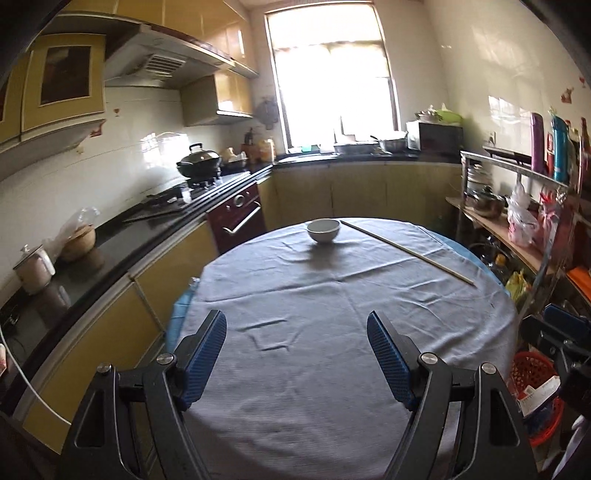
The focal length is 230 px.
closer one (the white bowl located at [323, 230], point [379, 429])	point [379, 429]
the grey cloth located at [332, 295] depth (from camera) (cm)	51.4
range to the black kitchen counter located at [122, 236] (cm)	66.3
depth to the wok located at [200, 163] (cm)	115.8
